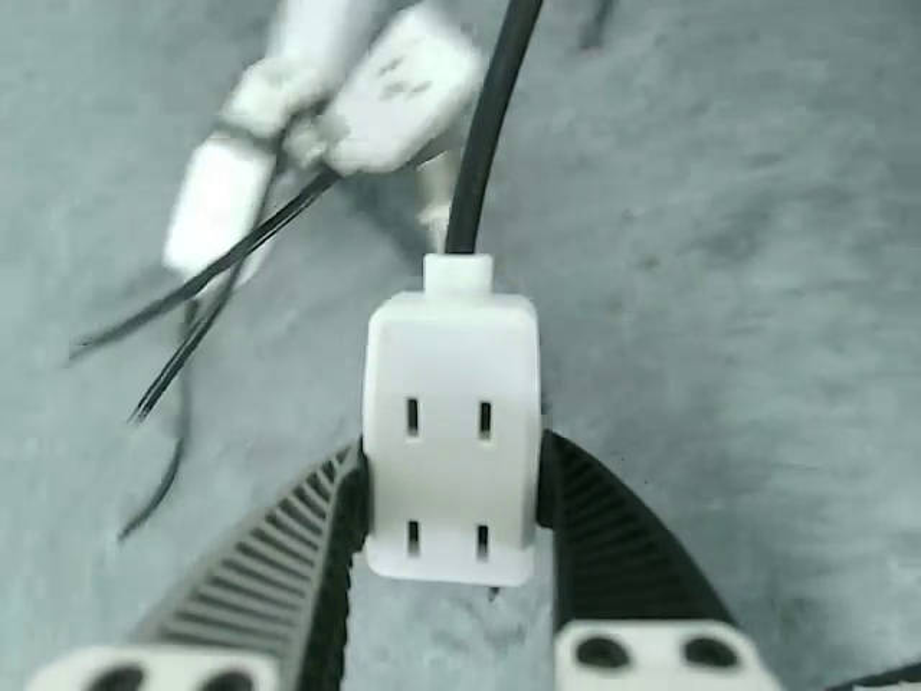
[request] Next: overall length of the white outlet socket at pixel (454, 439). A rough figure will do. Reply in plain English.
[reply] Estimated 61 millimetres.
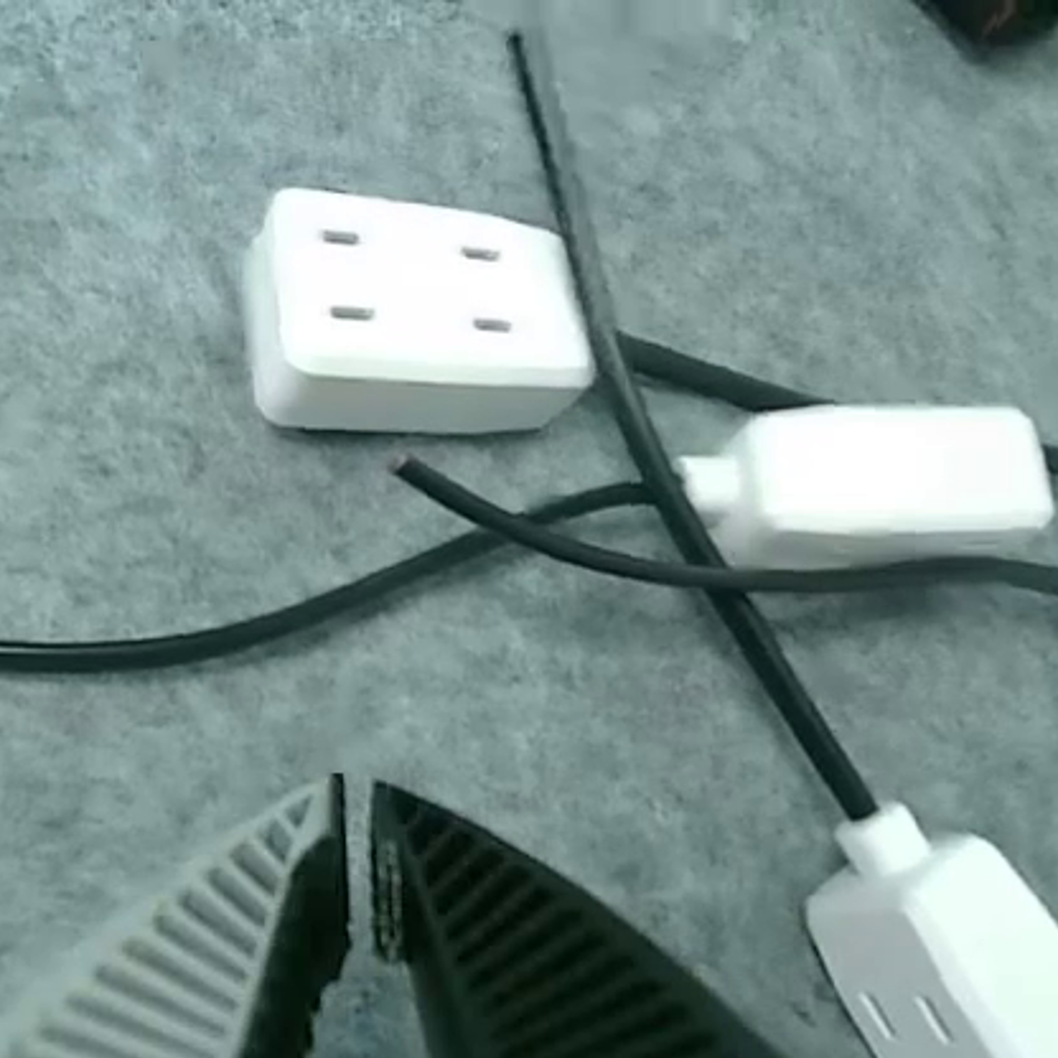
[request] Next: overall length of the two-outlet block at pixel (420, 316). A rough figure will do. Reply in plain English.
[reply] Estimated 50 millimetres.
